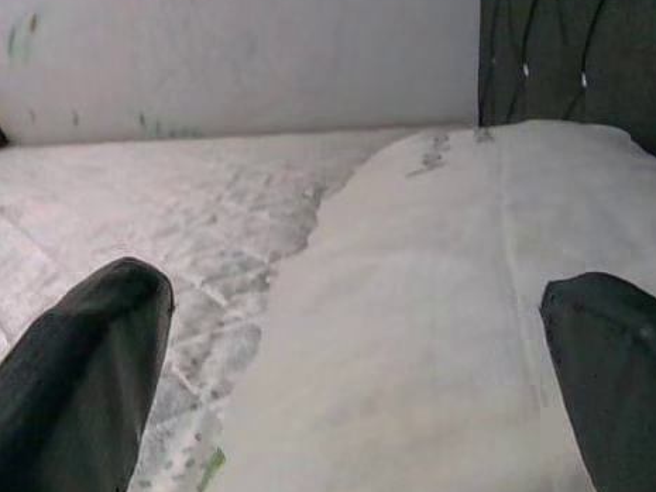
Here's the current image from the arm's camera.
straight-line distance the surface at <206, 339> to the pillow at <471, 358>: 37 cm
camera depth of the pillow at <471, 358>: 22 cm
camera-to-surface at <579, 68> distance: 69 cm
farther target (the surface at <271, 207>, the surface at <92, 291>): the surface at <271, 207>
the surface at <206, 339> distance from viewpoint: 54 cm
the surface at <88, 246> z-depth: 79 cm
